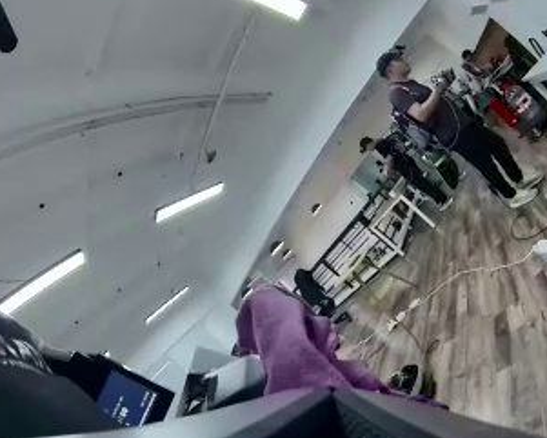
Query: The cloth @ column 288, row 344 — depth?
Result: 14.3 centimeters
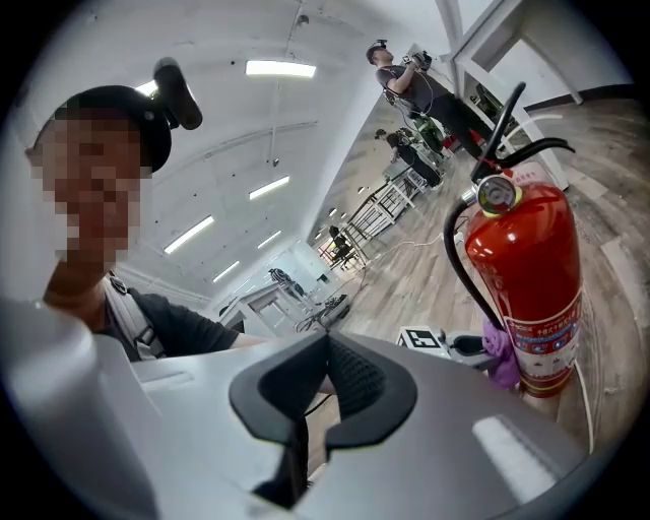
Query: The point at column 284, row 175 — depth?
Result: 437.3 centimeters
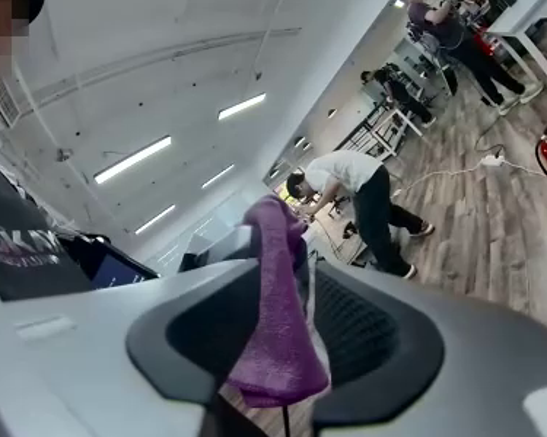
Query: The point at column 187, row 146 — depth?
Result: 512.4 centimeters
